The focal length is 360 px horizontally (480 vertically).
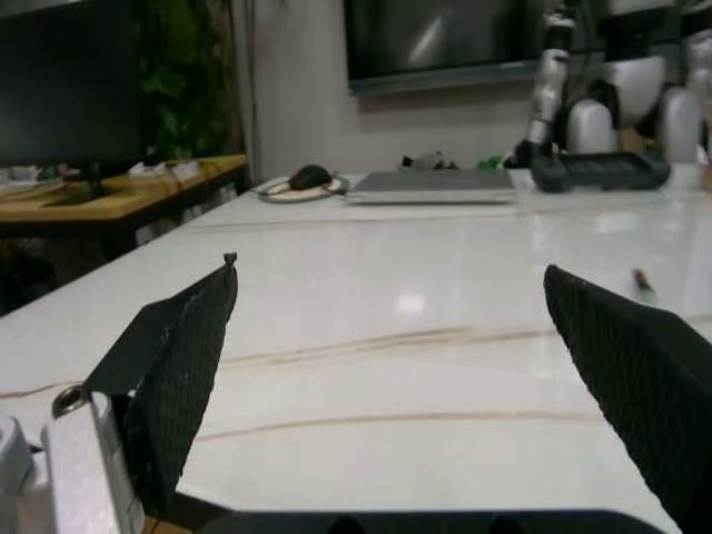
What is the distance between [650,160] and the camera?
1.967 feet

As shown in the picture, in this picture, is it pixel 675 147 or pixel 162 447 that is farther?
pixel 675 147

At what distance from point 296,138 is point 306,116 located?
0.149 metres

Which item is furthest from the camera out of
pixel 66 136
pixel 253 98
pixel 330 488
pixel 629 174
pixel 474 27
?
pixel 253 98

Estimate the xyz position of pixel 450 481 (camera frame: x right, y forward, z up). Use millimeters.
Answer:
(53, 195, -87)

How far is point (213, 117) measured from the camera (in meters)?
2.369

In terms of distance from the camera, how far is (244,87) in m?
2.649

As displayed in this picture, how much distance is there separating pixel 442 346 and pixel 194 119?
233.5 centimetres

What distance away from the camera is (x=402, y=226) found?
54.5 centimetres

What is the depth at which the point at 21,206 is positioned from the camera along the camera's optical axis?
121.1cm

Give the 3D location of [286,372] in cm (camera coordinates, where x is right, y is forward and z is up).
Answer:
(-5.3, 28.5, -6.2)

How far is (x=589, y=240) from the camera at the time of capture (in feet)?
1.436

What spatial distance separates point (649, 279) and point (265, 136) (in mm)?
2706

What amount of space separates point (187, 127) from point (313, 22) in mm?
986

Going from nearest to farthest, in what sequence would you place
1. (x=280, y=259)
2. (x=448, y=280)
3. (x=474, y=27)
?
(x=448, y=280), (x=280, y=259), (x=474, y=27)

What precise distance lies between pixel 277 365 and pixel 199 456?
0.082 m

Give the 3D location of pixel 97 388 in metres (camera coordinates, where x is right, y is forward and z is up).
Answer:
(-0.050, 0.070, -0.018)

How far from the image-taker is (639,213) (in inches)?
19.61

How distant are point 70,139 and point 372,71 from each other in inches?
65.49

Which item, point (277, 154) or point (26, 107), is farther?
point (277, 154)

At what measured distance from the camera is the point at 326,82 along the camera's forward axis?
2.510 m

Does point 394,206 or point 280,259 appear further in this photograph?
point 394,206

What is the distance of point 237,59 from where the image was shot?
2.570 m
